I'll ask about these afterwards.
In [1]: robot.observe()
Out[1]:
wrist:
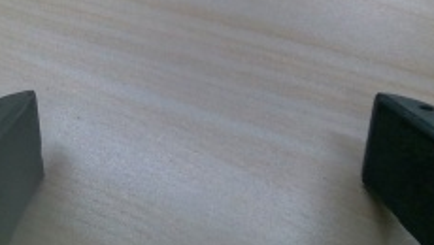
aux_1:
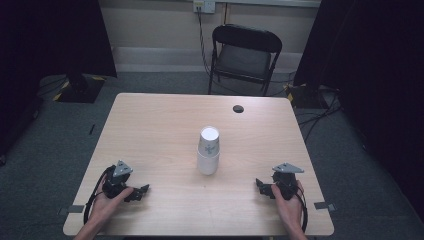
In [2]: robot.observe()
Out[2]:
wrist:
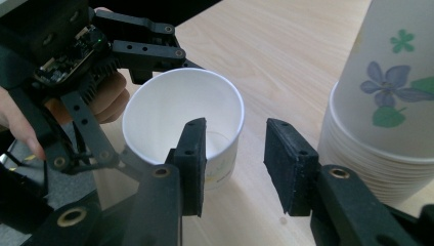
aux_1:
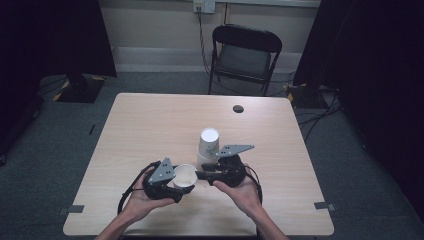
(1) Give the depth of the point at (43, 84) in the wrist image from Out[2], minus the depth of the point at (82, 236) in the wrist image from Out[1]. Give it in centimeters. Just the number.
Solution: 4.0
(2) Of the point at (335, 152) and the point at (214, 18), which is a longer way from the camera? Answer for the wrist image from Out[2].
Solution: point at (214, 18)
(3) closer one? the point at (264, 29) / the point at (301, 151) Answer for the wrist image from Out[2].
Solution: point at (301, 151)
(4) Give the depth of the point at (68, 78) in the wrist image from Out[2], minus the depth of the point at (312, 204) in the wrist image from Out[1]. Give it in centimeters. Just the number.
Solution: 3.2
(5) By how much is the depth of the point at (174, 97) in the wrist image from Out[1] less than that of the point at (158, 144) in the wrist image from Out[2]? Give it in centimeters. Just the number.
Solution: 4.8
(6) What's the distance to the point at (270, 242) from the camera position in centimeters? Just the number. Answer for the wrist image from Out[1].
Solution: 10.1
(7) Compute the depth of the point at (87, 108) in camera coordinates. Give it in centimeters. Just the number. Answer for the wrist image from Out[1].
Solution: 10.9
